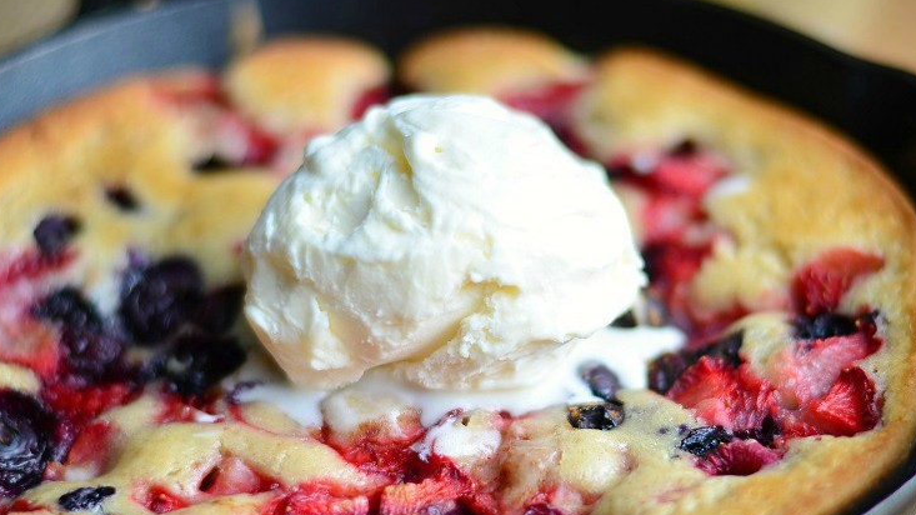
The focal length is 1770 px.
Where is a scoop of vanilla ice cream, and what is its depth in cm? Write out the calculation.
Location: (438, 249)
Endpoints: (246, 271), (629, 226)
Apparent size = √((629 - 246)² + (271 - 226)²) = 386 px
Physical size ≈ 5.8 cm
Depth = focal length × physical size / apparent size = 1770 × 5.8 / 386 = 26.6 cm
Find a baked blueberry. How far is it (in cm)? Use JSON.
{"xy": [5, 439], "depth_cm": 26.9}
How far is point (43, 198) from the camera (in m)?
0.308
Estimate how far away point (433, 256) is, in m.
0.260
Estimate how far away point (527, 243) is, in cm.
26.2
